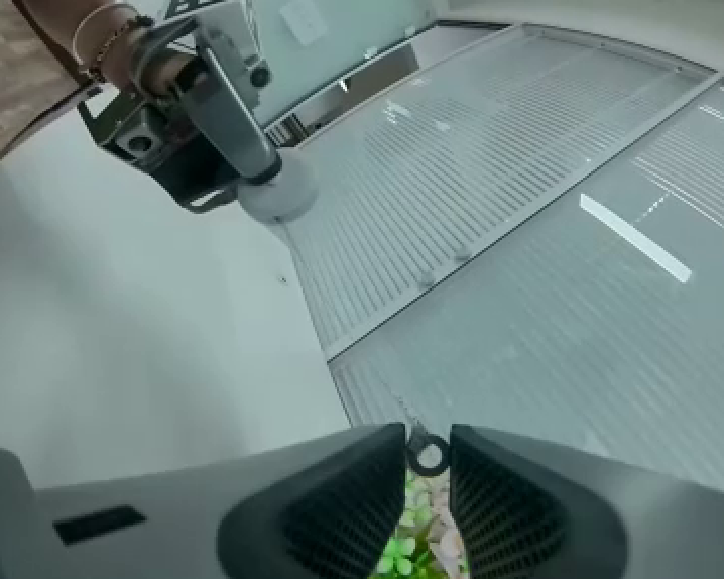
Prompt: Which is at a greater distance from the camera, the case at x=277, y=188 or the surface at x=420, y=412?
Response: The surface at x=420, y=412.

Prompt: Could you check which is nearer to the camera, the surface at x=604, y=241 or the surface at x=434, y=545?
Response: The surface at x=434, y=545.

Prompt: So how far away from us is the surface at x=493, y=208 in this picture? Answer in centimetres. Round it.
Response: 64 cm.

